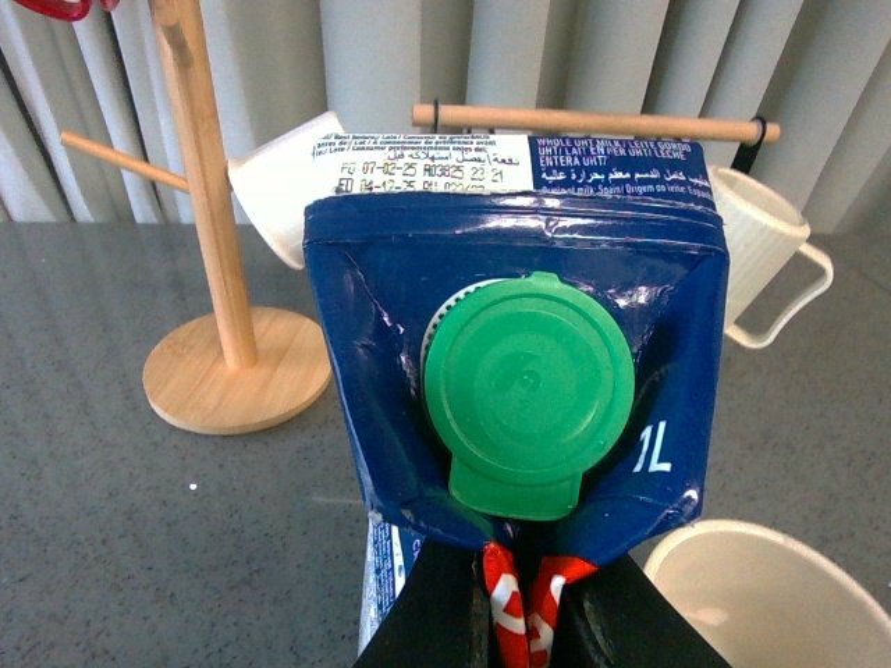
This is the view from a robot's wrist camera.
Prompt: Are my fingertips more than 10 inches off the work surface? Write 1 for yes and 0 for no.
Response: 0

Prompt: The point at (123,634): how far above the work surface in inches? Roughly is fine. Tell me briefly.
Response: Its height is 0 inches.

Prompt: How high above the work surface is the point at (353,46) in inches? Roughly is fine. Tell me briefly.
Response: Its height is 7 inches.

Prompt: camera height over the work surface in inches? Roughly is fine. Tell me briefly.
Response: The camera is at 10 inches.

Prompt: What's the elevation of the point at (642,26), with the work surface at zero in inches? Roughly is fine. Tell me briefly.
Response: It's 9 inches up.

